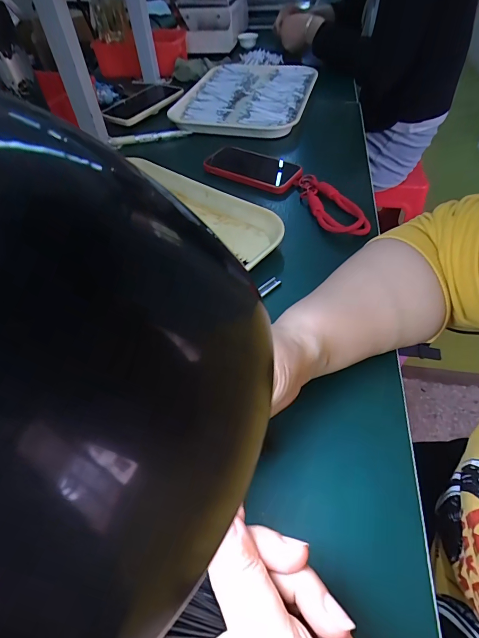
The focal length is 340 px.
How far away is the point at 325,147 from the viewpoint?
843 mm

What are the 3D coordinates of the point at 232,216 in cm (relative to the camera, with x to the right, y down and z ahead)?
(-0.9, -12.5, 42.1)

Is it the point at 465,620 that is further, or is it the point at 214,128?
the point at 214,128

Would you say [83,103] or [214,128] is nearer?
[83,103]

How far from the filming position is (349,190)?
1020 millimetres

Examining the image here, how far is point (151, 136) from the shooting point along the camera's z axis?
0.572 metres

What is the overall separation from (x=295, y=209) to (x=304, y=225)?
0.113 ft

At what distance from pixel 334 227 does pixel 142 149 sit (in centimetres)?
37.8

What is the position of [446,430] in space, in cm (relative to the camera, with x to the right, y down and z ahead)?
(61.7, 33.4, 102.6)

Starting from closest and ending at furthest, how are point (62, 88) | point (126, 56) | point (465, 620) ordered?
point (465, 620) < point (62, 88) < point (126, 56)

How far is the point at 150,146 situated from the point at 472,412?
115.7 cm

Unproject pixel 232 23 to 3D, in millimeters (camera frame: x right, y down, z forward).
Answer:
(-20, -824, 956)

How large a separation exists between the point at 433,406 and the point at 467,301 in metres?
0.963

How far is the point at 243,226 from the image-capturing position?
414 mm

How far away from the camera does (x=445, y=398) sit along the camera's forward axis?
1.084 meters

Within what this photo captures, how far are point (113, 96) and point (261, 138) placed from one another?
339mm

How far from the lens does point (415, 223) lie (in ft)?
0.970

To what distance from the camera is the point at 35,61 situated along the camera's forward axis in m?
0.492

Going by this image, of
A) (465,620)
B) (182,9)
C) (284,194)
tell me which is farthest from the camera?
(182,9)

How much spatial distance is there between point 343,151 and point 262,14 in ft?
2.019

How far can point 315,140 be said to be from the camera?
811mm

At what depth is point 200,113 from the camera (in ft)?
2.016

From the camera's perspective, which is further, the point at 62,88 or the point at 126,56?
the point at 126,56
